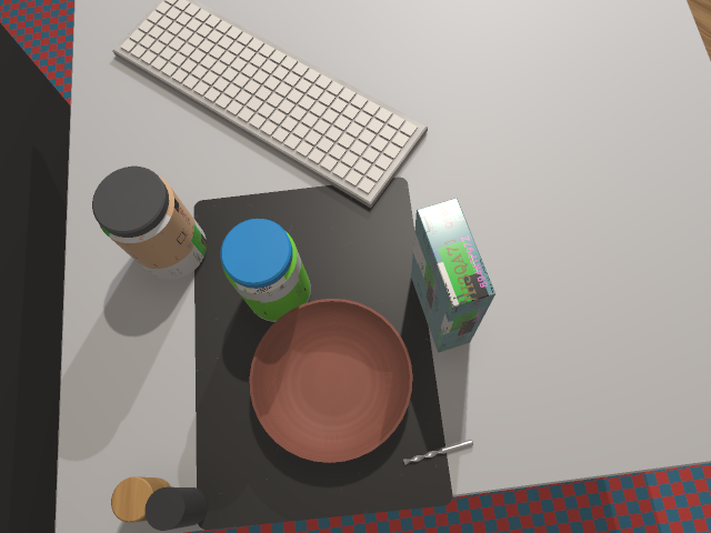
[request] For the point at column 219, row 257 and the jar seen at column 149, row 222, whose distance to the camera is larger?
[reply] The point at column 219, row 257.
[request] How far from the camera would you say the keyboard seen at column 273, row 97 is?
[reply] Roughly 81.1 cm.
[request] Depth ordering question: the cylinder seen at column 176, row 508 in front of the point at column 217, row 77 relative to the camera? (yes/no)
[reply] Yes.
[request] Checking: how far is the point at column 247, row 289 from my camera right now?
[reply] Roughly 61.3 cm.
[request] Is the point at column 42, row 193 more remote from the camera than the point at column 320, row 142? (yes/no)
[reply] Yes.
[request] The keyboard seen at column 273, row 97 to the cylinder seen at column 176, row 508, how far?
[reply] Roughly 50.8 cm.
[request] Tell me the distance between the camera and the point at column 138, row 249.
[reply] Roughly 64.8 cm.
